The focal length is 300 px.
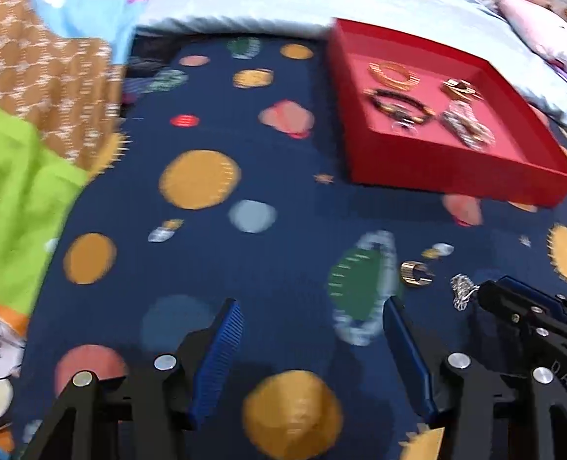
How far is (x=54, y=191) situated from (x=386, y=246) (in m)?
0.283

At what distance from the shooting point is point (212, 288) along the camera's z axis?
0.526 feet

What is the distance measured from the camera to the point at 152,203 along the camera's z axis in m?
0.187

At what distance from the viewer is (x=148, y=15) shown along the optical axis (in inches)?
11.64

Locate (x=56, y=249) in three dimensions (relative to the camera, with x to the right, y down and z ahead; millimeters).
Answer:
(-153, 14, 161)

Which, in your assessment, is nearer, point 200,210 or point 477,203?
point 200,210

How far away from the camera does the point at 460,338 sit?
15.4 centimetres

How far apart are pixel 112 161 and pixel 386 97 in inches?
10.57

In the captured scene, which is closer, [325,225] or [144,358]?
[144,358]

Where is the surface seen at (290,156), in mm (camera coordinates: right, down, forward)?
(5, -55, 221)

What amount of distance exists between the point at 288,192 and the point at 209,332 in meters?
0.125

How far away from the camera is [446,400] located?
0.061 m

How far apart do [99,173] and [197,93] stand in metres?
0.122

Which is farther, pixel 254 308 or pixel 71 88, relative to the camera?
pixel 71 88

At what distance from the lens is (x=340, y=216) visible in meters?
0.195

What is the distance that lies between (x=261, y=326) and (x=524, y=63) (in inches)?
29.95

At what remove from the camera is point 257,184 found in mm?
203

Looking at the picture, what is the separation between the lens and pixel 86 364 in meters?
0.127

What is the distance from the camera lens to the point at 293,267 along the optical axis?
0.172 meters

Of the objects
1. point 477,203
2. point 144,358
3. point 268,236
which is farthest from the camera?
point 477,203

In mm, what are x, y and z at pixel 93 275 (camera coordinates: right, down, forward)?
(-115, 28, 155)

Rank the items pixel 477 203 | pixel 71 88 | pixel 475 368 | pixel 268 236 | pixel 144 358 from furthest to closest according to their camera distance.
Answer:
pixel 71 88, pixel 477 203, pixel 268 236, pixel 144 358, pixel 475 368

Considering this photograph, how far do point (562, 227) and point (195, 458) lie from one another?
363mm
